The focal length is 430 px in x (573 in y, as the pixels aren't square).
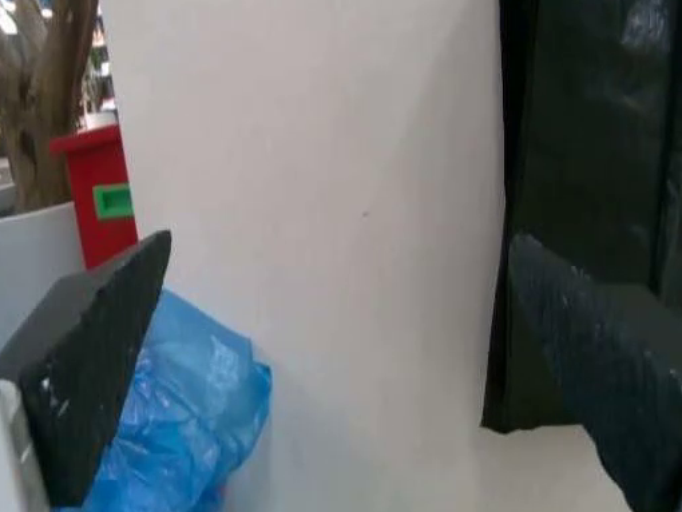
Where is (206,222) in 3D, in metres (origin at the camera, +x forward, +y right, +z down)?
(0.497, -0.159, -0.029)

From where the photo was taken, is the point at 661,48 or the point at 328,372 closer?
the point at 661,48

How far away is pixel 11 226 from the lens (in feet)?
2.18

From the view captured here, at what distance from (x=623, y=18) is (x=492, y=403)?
29.4 centimetres

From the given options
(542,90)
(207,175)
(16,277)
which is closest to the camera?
(542,90)

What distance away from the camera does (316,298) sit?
52.2 cm

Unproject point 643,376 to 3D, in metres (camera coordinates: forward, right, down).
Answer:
(0.084, 0.055, 0.016)

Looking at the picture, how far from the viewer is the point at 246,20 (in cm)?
44.5

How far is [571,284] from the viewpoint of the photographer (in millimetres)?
104

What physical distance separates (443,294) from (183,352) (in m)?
0.30

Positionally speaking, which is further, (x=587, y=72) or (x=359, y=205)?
(x=359, y=205)

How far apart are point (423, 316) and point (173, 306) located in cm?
29.8

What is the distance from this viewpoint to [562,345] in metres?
0.10

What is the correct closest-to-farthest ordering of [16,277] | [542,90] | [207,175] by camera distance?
[542,90] → [207,175] → [16,277]

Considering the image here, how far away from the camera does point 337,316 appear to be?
527 mm

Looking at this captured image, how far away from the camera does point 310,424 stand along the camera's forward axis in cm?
56.1

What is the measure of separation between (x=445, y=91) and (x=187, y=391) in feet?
1.21

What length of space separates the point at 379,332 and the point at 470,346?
110mm

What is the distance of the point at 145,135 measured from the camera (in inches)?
18.54

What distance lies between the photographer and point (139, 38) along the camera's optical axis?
44.5cm

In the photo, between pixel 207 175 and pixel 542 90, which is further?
pixel 207 175

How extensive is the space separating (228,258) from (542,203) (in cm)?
33.4

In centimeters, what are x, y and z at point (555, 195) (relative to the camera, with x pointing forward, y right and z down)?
(41.3, 19.4, -4.1)
